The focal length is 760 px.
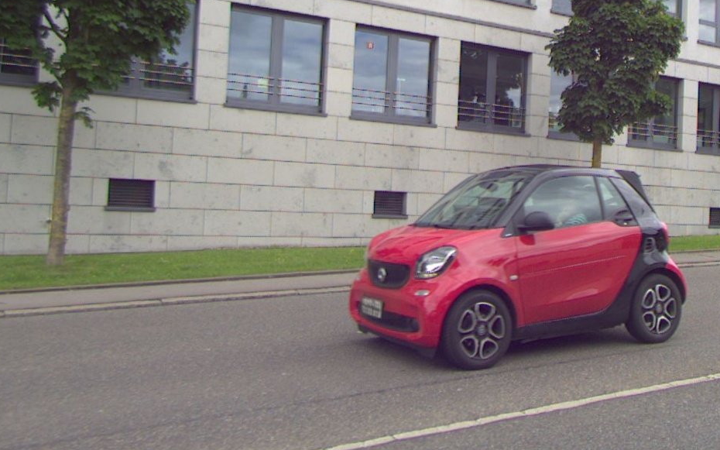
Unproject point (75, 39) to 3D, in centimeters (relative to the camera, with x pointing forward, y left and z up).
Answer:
(1197, 425, 271)

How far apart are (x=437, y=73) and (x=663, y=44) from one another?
511cm

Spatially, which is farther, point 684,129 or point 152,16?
point 684,129

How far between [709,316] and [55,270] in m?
8.89

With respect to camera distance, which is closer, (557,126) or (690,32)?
(557,126)

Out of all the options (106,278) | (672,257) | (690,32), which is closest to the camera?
(672,257)

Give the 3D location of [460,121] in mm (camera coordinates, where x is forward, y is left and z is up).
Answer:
(18050, -2421, 2370)

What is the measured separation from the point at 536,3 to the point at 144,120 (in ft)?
32.2

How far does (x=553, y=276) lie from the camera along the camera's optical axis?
6203 mm

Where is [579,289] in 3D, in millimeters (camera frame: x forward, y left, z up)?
(6245, -1836, -518)

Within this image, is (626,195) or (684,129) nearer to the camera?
(626,195)

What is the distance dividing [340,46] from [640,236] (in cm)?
1108

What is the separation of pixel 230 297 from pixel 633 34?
10433 millimetres

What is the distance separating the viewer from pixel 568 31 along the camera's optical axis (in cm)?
1569

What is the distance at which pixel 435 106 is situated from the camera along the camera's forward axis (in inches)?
692

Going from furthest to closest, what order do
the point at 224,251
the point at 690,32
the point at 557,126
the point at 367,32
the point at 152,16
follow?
the point at 690,32 → the point at 367,32 → the point at 557,126 → the point at 224,251 → the point at 152,16

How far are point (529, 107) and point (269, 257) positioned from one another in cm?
864

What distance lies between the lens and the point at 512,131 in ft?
60.3

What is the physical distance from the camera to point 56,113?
40.1 feet

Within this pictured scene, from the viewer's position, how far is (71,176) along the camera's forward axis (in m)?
14.5

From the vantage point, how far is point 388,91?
1722cm

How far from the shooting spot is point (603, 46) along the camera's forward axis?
1563 centimetres

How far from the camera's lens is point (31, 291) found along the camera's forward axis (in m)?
10.2
